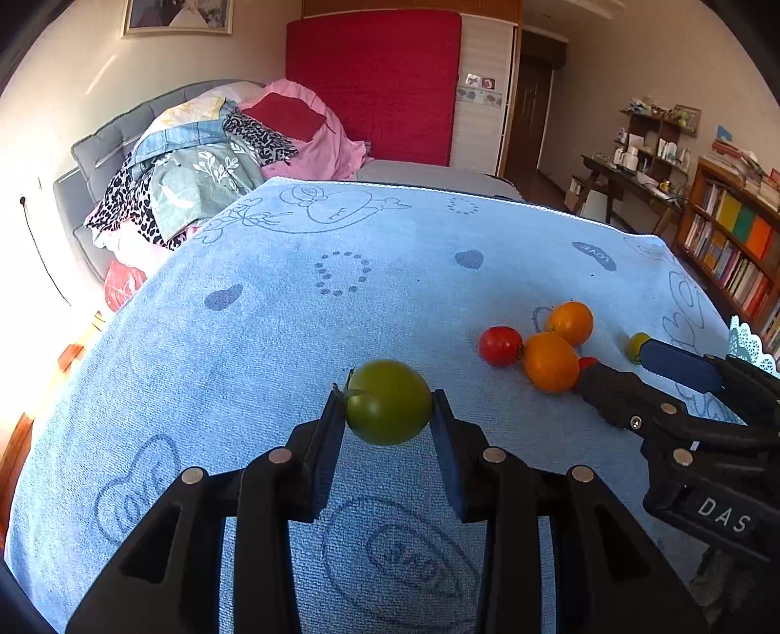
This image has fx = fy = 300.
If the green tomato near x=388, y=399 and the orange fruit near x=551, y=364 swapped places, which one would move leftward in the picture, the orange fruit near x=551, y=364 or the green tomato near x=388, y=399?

the orange fruit

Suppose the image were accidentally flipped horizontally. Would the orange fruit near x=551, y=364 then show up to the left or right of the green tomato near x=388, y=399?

left

